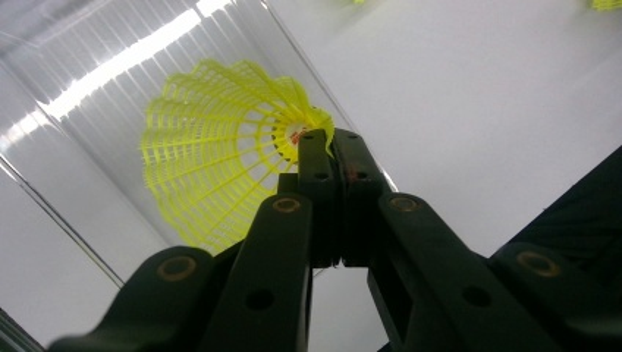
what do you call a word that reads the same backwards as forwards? a palindrome
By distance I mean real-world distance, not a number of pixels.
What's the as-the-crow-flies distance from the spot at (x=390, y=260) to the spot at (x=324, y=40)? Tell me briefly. 235 mm or so.
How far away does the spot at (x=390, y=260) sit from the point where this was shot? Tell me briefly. 75 mm, roughly.
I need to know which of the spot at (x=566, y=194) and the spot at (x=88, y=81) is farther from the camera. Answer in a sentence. The spot at (x=566, y=194) is more distant.
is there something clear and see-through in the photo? yes, there's a clear plastic-looking container or sheet on the left.
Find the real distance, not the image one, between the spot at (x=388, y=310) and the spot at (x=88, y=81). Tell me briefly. About 246 mm.
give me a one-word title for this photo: shuttlecock
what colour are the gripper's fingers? black
